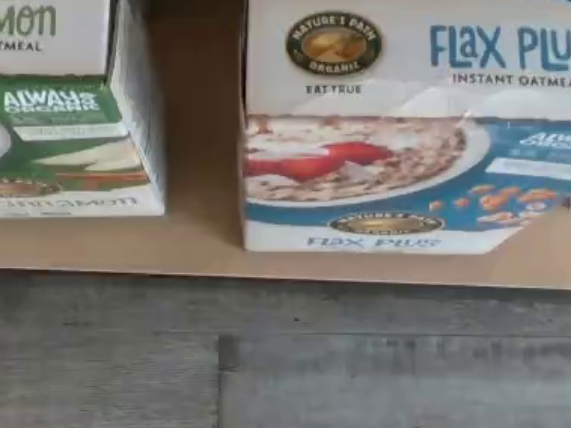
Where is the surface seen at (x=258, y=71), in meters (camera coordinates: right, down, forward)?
(-0.008, -0.043, 0.277)

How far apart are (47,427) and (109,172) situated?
0.225 meters

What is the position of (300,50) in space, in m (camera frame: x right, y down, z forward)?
(0.005, -0.050, 0.279)

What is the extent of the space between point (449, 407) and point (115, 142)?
29.9 centimetres

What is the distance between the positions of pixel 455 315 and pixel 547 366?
61 millimetres

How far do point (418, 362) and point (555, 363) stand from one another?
81 millimetres

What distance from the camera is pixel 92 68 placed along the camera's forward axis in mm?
276

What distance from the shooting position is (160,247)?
471mm

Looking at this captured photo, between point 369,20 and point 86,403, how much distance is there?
338mm

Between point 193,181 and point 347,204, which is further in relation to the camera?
point 193,181

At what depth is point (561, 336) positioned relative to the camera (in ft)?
1.801

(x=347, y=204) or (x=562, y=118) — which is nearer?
(x=562, y=118)

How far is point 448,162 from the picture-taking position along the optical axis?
0.319 meters

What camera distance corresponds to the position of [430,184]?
34.3 centimetres

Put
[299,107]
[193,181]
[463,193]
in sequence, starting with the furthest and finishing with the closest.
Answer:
[193,181] > [463,193] > [299,107]

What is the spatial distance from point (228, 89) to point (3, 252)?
0.146m

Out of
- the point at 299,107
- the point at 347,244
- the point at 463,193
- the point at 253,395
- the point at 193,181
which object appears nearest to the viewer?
the point at 299,107

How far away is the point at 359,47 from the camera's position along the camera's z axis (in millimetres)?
279

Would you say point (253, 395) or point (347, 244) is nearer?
point (347, 244)

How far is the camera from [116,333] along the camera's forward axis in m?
0.542

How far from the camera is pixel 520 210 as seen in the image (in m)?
0.369

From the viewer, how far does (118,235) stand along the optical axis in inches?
18.56

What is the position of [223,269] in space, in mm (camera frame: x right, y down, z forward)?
(-32, 29, 472)
